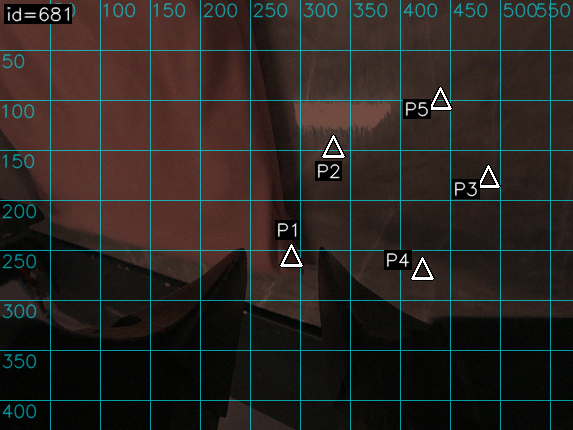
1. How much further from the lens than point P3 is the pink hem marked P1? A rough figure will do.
57 mm
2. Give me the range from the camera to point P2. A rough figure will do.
150 mm
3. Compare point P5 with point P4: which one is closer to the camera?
point P5
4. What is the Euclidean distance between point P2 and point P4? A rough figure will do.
66 mm
